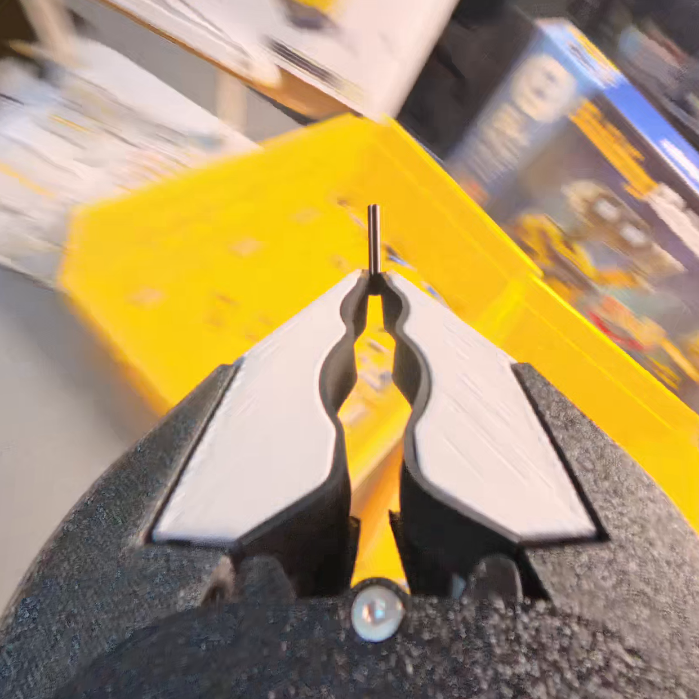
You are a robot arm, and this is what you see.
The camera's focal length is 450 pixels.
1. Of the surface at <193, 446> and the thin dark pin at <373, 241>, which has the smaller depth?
The surface at <193, 446> is the nearer one.
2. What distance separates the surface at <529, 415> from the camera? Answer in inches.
Around 3.2 inches.
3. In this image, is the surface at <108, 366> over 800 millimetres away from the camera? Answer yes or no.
no
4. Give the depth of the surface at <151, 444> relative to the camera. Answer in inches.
The surface at <151, 444> sits about 3.2 inches away.
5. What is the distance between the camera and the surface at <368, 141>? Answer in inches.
It's about 16.7 inches away.
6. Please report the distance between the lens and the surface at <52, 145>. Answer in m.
0.368 metres.
